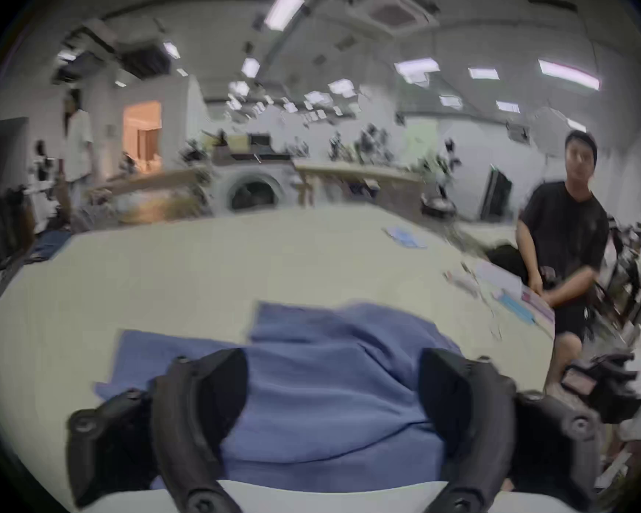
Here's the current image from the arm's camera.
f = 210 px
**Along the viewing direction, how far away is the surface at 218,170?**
1.196 m

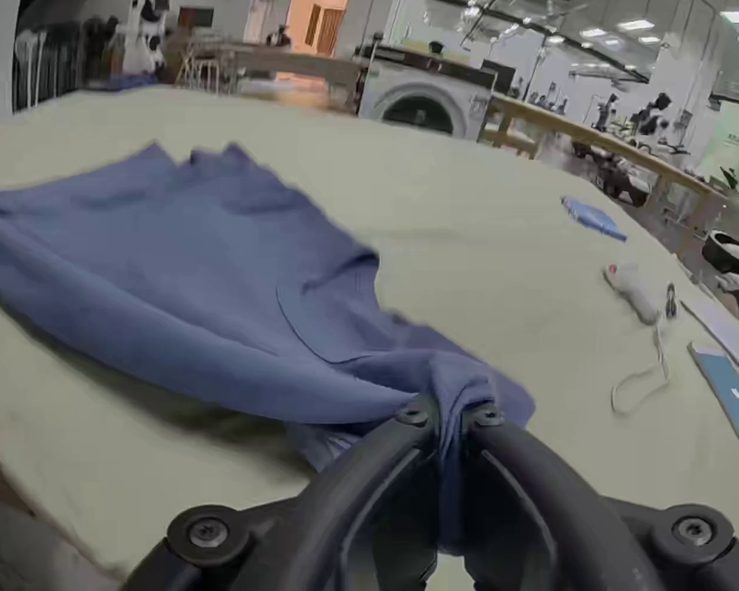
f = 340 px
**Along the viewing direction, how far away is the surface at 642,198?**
3.110 m

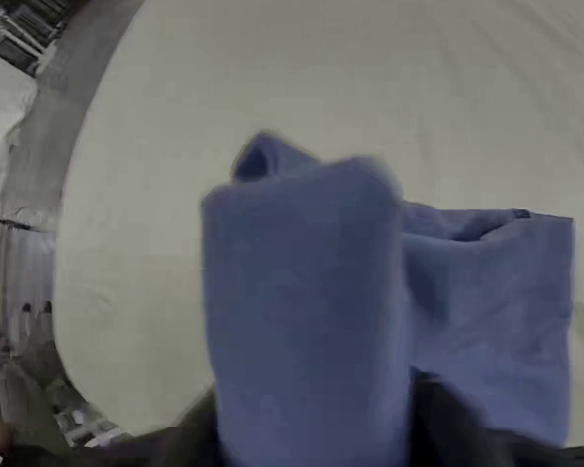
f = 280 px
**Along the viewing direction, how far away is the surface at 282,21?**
0.233 m

